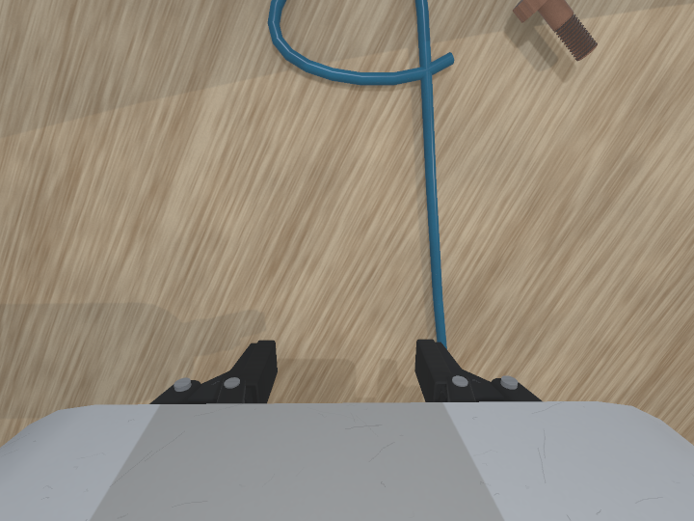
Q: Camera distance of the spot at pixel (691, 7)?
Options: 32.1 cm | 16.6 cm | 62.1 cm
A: 16.6 cm
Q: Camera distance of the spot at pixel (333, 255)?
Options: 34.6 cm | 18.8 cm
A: 18.8 cm
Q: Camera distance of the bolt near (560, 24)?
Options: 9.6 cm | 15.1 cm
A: 15.1 cm
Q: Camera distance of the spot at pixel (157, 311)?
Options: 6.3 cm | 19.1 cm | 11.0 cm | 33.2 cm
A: 19.1 cm
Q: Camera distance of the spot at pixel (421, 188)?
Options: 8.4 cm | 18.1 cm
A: 18.1 cm
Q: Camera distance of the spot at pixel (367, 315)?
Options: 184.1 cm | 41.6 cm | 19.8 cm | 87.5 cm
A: 19.8 cm
